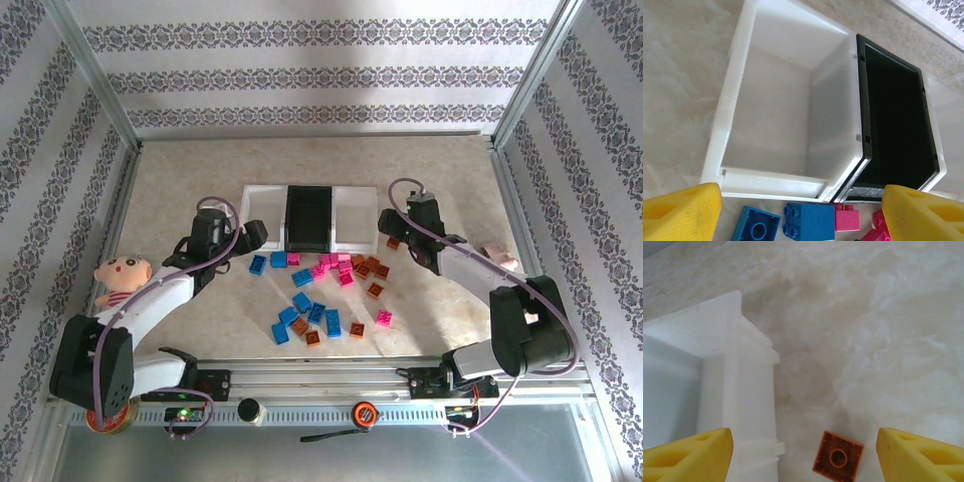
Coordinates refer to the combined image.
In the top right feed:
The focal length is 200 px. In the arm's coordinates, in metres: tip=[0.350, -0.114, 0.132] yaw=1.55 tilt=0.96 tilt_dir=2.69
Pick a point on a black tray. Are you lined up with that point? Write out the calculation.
Black tray: pixel (898, 125)
Going straight down, the gripper lands at: (751, 196)
Error right in the picture ≈ 0.196 m
Error up in the picture ≈ 0.094 m
Picture right, in the arm's axes = (cos(yaw), sin(yaw)) = (cos(1.55), sin(1.55)) = (0.021, 1.000)
Picture up, in the arm's axes = (-sin(yaw), cos(yaw)) = (-1.000, 0.021)
Move = error right * picture right + error up * picture up = 0.196 * (0.021, 1.000) + 0.094 * (-1.000, 0.021) = (-0.090, 0.198) m
New position = tip + move = (0.350, -0.114) + (-0.090, 0.198) = (0.260, 0.084) m
Length of the move = sqrt((-0.090)^2 + 0.198^2) = 0.217 m
Lined up (within 0.02 m)? 0.217 >= 0.02, so no
